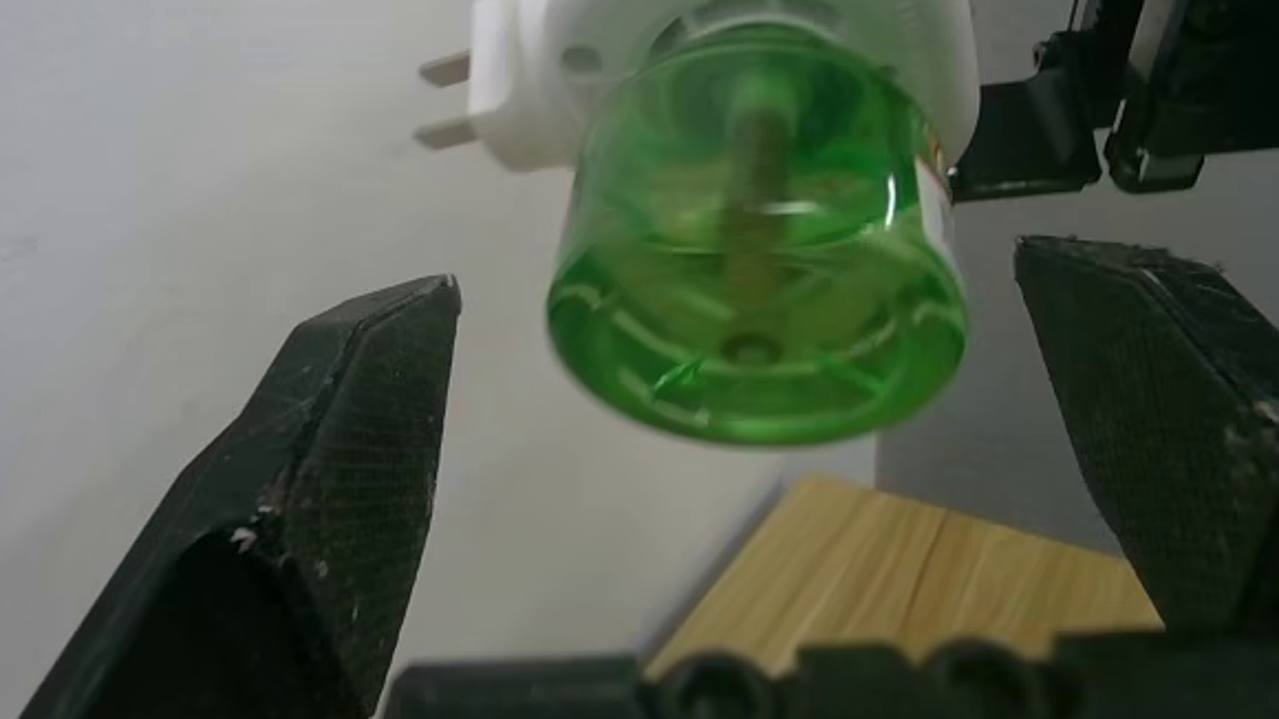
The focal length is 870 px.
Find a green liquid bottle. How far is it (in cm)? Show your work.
Position in the image: (757, 285)
Edge pixels: (711, 35), (778, 445)
Size in the image = √((778 − 711)² + (445 − 35)²) = 415 px
Actual size ≈ 4.6 cm
Depth = focal length × actual size ÷ size in the image = 870 × 4.6 ÷ 415 = 9.6 cm
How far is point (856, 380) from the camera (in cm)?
9.7
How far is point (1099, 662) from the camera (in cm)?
5.4
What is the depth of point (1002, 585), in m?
0.469
